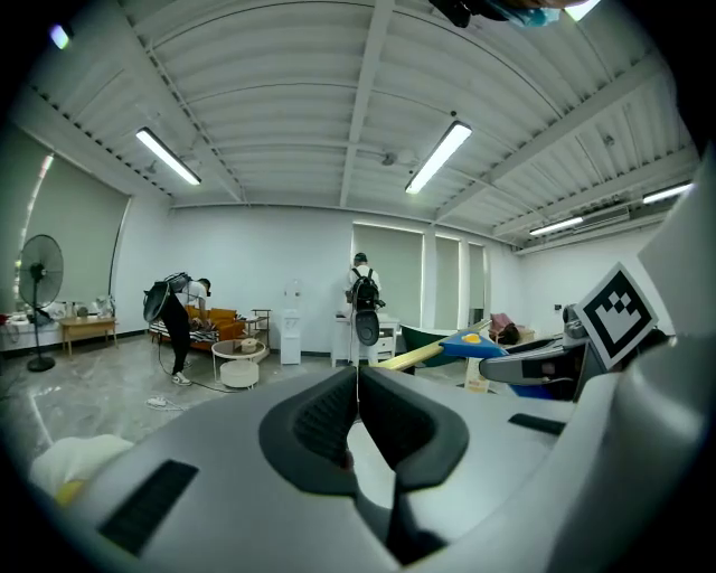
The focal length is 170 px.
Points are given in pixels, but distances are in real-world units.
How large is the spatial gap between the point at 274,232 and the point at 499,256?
5682mm

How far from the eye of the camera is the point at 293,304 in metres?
2.629

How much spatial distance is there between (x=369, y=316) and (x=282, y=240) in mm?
2187

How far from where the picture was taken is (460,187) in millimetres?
2384

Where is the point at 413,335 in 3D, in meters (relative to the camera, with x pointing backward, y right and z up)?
(-2.767, 0.979, -0.904)

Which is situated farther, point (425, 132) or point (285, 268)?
point (285, 268)

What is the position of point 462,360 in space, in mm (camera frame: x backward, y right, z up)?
(-2888, 2119, -1564)

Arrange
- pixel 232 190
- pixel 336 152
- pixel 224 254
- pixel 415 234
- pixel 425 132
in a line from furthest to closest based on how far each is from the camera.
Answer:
pixel 415 234
pixel 224 254
pixel 232 190
pixel 336 152
pixel 425 132

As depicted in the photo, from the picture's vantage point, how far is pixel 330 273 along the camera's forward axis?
3154mm

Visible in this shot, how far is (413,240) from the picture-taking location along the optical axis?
143.50 inches

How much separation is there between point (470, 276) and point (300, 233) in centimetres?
406.8

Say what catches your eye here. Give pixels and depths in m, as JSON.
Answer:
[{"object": "squeegee", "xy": [454, 349], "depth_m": 0.193}]

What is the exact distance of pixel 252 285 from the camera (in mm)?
2869

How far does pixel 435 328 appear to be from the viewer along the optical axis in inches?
140.82

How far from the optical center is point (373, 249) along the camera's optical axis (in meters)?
3.434

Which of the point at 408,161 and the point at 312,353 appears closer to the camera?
the point at 408,161

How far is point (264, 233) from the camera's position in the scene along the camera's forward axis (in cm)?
298.1

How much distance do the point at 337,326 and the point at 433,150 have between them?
262.3cm
